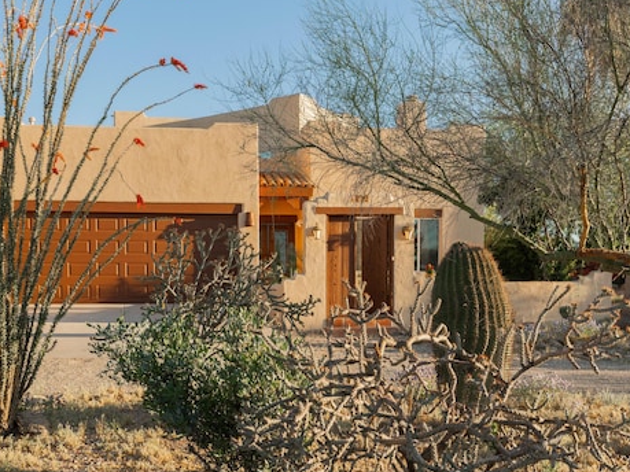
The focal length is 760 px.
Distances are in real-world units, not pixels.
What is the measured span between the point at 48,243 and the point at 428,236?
11166 millimetres

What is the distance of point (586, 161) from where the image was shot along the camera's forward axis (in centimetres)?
514

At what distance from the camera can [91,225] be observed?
1542 centimetres

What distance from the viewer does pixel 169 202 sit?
15.4m

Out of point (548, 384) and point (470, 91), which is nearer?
point (470, 91)

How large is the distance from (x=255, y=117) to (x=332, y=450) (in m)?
6.77

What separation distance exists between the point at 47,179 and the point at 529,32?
3.88m

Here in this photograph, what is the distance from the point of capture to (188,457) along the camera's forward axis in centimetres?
551

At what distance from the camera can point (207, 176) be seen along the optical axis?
15.5m

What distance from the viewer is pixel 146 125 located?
21.3 m

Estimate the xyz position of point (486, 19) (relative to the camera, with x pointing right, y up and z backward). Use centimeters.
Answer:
(143, 180, -638)

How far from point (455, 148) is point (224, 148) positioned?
29.9 feet

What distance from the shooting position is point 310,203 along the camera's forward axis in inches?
563

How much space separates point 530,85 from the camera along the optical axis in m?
5.83

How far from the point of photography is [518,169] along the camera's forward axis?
241 inches

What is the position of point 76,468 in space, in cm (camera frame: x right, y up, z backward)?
(-165, -160, -525)

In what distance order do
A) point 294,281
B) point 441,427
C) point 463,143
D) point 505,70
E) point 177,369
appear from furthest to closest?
point 294,281 → point 463,143 → point 505,70 → point 177,369 → point 441,427

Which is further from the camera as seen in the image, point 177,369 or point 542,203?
point 542,203

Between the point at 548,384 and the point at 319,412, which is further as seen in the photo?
the point at 548,384

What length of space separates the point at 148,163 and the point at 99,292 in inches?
110

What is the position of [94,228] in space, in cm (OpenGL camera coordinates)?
(-447, 15, -1539)

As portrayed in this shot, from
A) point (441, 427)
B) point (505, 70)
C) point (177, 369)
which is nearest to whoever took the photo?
point (441, 427)

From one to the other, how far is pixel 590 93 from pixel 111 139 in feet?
38.2
